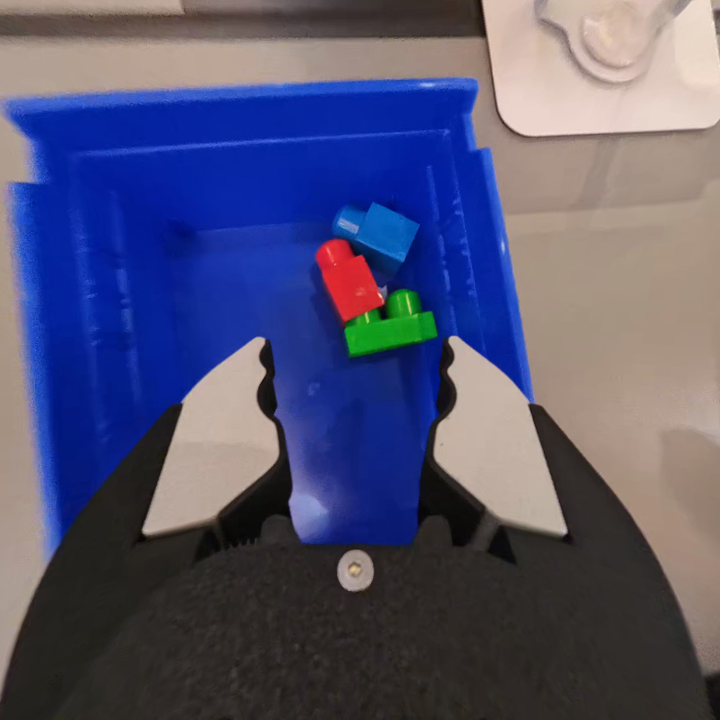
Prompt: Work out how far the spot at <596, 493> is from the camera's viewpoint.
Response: About 0.065 m from the camera.

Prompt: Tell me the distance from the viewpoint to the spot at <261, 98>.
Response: Maybe 0.139 m.

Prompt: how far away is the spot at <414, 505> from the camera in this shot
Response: I'd estimate 0.239 m.

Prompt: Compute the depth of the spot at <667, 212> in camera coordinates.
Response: 0.275 m or so.

